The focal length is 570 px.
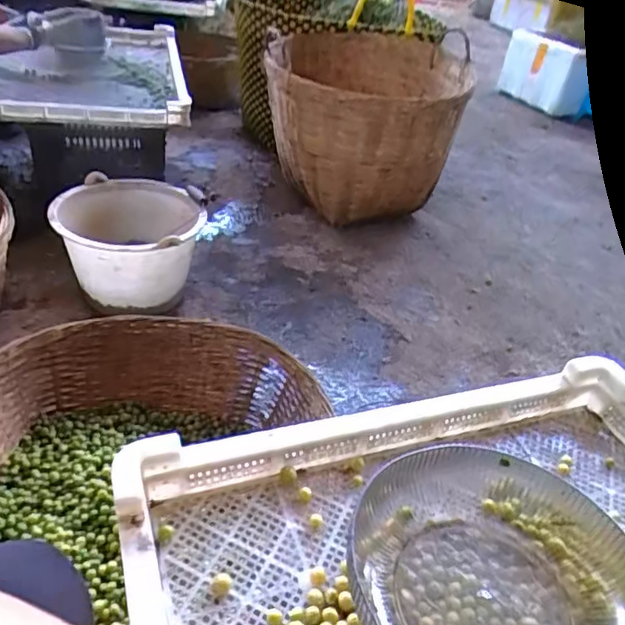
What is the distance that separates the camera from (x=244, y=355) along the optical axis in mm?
979

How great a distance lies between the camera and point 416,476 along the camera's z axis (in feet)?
1.86

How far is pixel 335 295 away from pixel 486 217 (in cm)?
67.4

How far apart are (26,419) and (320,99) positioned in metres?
0.92

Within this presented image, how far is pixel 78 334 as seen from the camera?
963 mm

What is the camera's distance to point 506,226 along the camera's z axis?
1.78 meters

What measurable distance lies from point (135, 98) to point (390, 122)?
0.71m

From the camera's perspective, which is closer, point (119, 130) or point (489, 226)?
point (119, 130)

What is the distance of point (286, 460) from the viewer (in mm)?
581

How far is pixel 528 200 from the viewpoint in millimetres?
1954

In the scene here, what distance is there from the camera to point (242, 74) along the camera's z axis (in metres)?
2.08

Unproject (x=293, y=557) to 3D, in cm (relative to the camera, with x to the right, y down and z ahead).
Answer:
(-1.7, 22.0, 51.4)

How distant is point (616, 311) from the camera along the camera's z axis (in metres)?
1.48

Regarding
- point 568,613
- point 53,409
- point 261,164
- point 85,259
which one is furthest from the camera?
point 261,164

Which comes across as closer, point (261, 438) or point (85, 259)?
point (261, 438)

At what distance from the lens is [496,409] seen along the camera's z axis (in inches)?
26.07

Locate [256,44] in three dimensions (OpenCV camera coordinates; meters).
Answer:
(-0.192, -0.922, 1.969)

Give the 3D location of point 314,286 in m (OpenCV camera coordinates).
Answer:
(0.005, -0.064, 1.433)

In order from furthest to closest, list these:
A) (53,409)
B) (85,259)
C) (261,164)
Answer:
1. (261,164)
2. (85,259)
3. (53,409)

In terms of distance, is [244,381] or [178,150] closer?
[244,381]

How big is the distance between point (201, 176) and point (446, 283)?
886mm

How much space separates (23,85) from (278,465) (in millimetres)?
1408

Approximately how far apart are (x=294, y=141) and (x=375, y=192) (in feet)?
0.85
